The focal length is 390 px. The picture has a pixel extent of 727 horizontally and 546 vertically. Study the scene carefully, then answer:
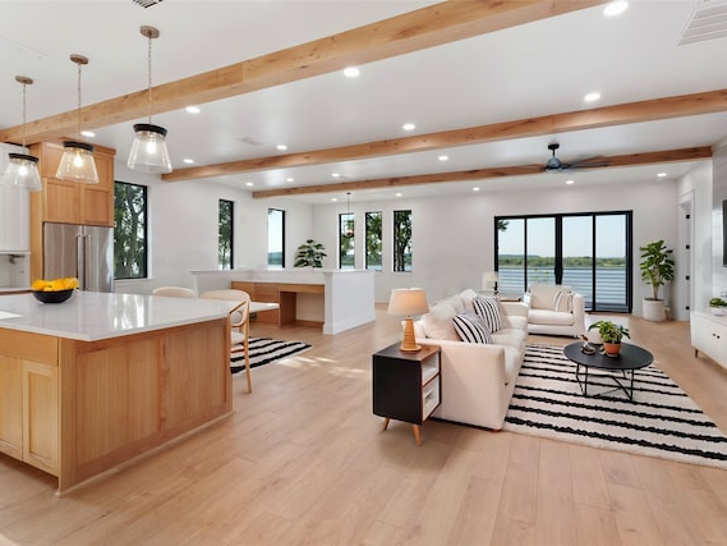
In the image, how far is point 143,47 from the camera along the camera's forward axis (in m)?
2.97

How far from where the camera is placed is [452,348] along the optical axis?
118 inches

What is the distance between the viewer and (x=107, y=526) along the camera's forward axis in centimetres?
186

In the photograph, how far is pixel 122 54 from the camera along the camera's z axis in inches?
121

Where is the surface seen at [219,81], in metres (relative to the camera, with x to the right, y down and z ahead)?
(-1.21, -1.61, 3.25)

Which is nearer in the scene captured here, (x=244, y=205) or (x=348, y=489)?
(x=348, y=489)

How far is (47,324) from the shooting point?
2.24 metres

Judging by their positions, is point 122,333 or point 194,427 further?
point 194,427

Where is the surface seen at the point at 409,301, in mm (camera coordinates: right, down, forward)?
(336, 206, 2831)

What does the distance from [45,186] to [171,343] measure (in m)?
3.90

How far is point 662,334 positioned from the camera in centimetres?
630

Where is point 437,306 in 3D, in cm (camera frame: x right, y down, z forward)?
(69, 31, 359)

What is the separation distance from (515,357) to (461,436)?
1.04 m

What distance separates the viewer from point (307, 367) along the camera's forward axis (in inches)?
179

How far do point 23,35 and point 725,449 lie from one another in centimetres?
565

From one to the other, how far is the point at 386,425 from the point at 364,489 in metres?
0.77

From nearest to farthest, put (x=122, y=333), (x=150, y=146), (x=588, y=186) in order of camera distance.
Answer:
1. (x=122, y=333)
2. (x=150, y=146)
3. (x=588, y=186)

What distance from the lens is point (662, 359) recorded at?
474 cm

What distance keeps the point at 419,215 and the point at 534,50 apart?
7245mm

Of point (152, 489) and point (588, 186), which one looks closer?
point (152, 489)

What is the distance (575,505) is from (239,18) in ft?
11.6

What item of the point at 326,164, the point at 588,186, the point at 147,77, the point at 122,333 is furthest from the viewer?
the point at 588,186

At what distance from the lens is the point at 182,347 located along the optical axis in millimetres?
2742
